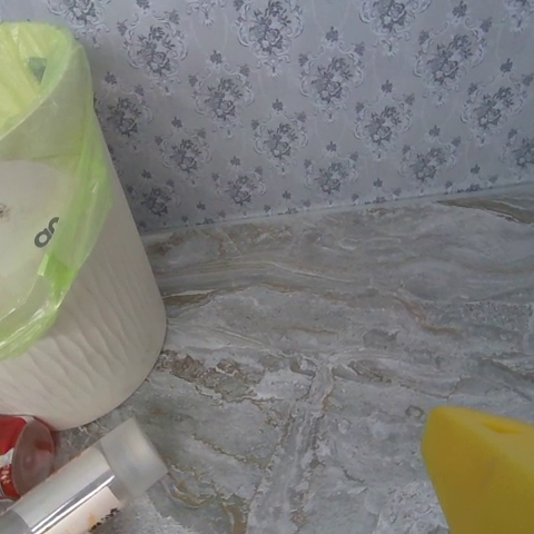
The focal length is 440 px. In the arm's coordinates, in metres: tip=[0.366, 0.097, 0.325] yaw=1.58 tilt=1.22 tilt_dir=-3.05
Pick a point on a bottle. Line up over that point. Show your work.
Bottle: pixel (90, 488)
Where the gripper would land: below the image
Error right in the image ≈ -0.153 m
Error up in the image ≈ 0.073 m
Image right, in the arm's axes = (cos(yaw), sin(yaw)) = (cos(1.58), sin(1.58)) = (-0.009, 1.000)
Image up, in the arm's axes = (-sin(yaw), cos(yaw)) = (-1.000, -0.009)
Move = error right × image right + error up × image up = -0.153 × (-0.009, 1.000) + 0.073 × (-1.000, -0.009) = (-0.072, -0.154) m
Target = tip + move = (0.366, 0.097) + (-0.072, -0.154) = (0.294, -0.057) m
Length of the move = √((-0.072)² + (-0.154)²) = 0.170 m
Lined up before moving (within 0.02 m)? 0.170 ≥ 0.02, so no
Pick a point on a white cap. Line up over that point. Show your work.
White cap: pixel (130, 453)
Where the gripper would land: below the image
Error right in the image ≈ -0.123 m
Error up in the image ≈ 0.099 m
Image right, in the arm's axes = (cos(yaw), sin(yaw)) = (cos(1.58), sin(1.58)) = (-0.009, 1.000)
Image up, in the arm's axes = (-sin(yaw), cos(yaw)) = (-1.000, -0.009)
Move = error right × image right + error up × image up = -0.123 × (-0.009, 1.000) + 0.099 × (-1.000, -0.009) = (-0.098, -0.124) m
Target = tip + move = (0.366, 0.097) + (-0.098, -0.124) = (0.268, -0.027) m
Length of the move = √((-0.098)² + (-0.124)²) = 0.158 m
Lined up before moving (within 0.02 m)? 0.158 ≥ 0.02, so no
